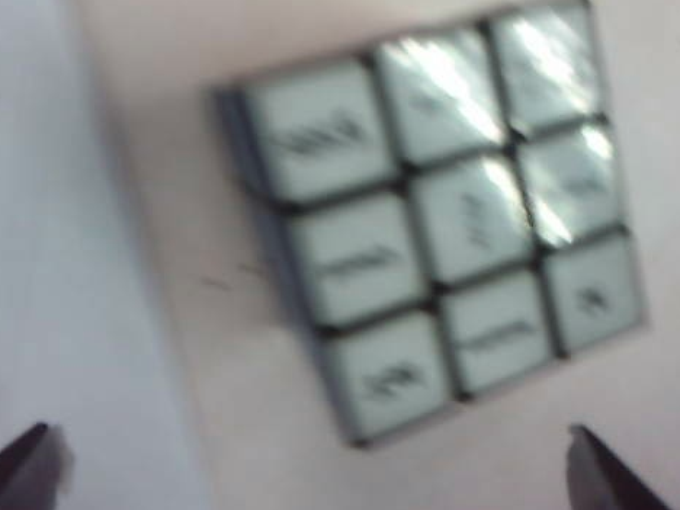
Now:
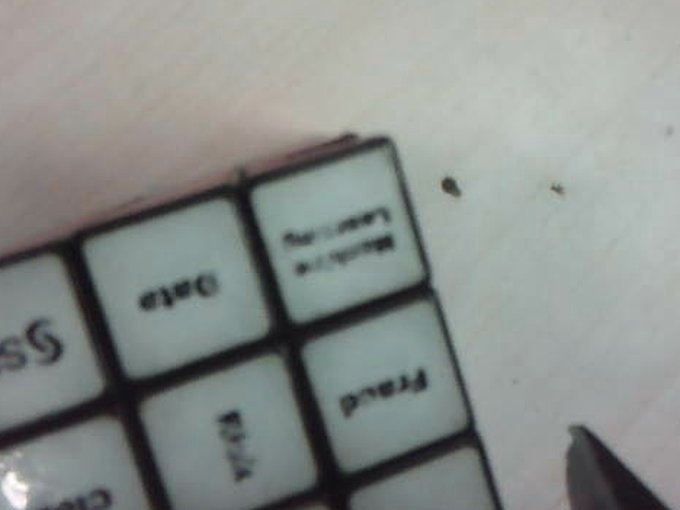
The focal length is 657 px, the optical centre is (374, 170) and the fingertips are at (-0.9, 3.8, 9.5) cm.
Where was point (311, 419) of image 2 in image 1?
[525, 205]
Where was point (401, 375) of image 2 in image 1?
[585, 179]
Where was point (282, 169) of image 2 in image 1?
[517, 11]
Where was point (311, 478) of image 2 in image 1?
[522, 250]
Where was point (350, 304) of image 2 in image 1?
[557, 121]
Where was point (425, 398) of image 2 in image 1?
[597, 199]
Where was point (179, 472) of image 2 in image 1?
[439, 238]
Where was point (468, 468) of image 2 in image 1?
[620, 253]
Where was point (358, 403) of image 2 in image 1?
[556, 196]
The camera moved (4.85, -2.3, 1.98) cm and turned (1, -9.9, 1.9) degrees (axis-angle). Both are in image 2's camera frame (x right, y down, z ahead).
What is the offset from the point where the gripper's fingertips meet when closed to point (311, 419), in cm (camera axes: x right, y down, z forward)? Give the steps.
Match in image 1: (525, 205)
Lens distortion: small
Without the rotation = (525, 205) rotated by (-1, 9.9, -1.9) degrees = (652, 212)
Disparity in x = 652 − 311 = 341 px
Pixels from centre = 652 − 374 = 278 px
Depth = (focal length × move right − pixels from centre × move ahead) ÷ disparity = (657 × 4.85 − 278 × 1.98) ÷ 341 = (3186.45 − 550.44) ÷ 341 = 2636.01 ÷ 341 = 7.7 cm
Right of the camera = (x − centre x) × depth ÷ focal length = (311 − 374) × 7.7 ÷ 657 = -0.7 cm
Down from the camera = (y − centre y) × depth ÷ focal length = (419 − 170) × 7.7 ÷ 657 = 2.9 cm
From the fingertips = (right, down, depth) − fingertips = (-0.7, 2.9, 7.7) − (-0.9, 3.8, 9.5) = (0.2, -0.9, -1.8) cm
Would closing now pinch that exact spot? maybe
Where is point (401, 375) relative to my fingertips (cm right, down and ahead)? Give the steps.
Match in image 1: (585, 179)
Lens distortion: small
Without the rotation = (585, 179) rotated by (-1, 9.9, -1.9) degrees = (719, 182)
Disparity in x = 719 − 401 = 318 px
Pixels from centre = 719 − 374 = 345 px
Depth = (focal length × move right − pixels from centre × move ahead) ÷ disparity = (657 × 4.85 − 345 × 1.98) ÷ 318 = (3186.45 − 683.1) ÷ 318 = 2503.35 ÷ 318 = 7.9 cm
Right of the camera = (x − centre x) × depth ÷ focal length = (401 − 374) × 7.9 ÷ 657 = 0.3 cm
Down from the camera = (y − centre y) × depth ÷ focal length = (375 − 170) × 7.9 ÷ 657 = 2.5 cm
From the fingertips = (right, down, depth) − fingertips = (0.3, 2.5, 7.9) − (-0.9, 3.8, 9.5) = (1.2, -1.3, -1.6) cm
Would closing now pinch that exact spot? no
